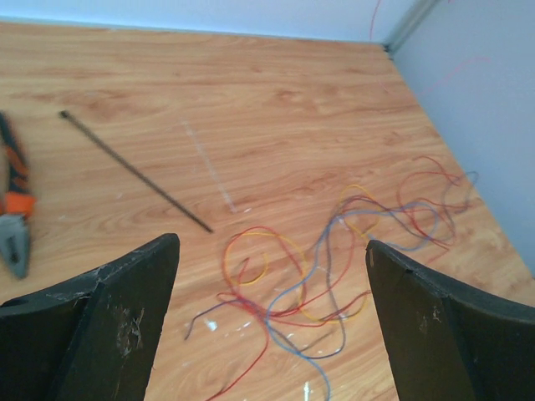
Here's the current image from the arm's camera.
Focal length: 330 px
Input: depth from camera for the white scratch located at (190, 131)
I need it in inches. Tell me briefly.
Output: I'd say 19.0 inches.
Input: If the gripper were to line up with the white scratch located at (190, 131), would it shift left or right? Tell me briefly.
Output: Should be left.
Input: Report the distance the pliers lies ahead of the fingertips along the gripper's heading. I need it in inches. Tell me briefly.
Output: About 4.7 inches, forward only.
Input: How far to the left or right of where the gripper is pointing is the pliers (inches)? Tell me briefly.
Output: Looks like 10.5 inches to the left.
